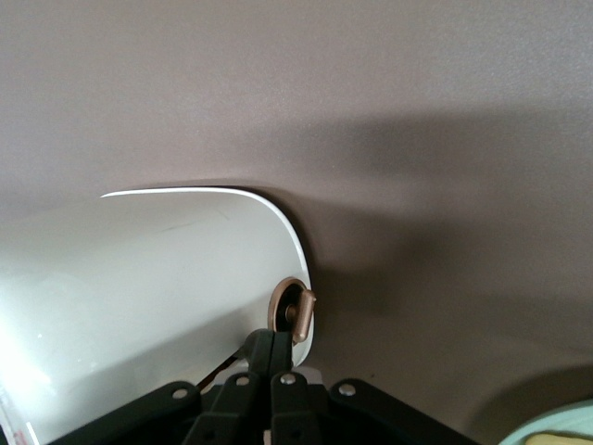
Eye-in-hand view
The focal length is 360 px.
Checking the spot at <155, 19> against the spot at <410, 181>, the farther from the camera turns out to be the spot at <155, 19>.
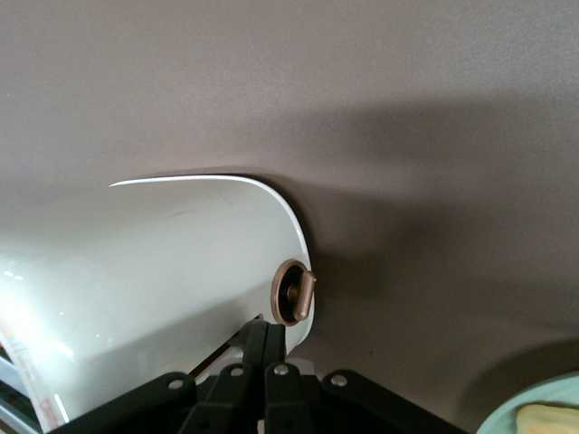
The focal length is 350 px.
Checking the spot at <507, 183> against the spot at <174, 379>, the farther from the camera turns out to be the spot at <507, 183>.
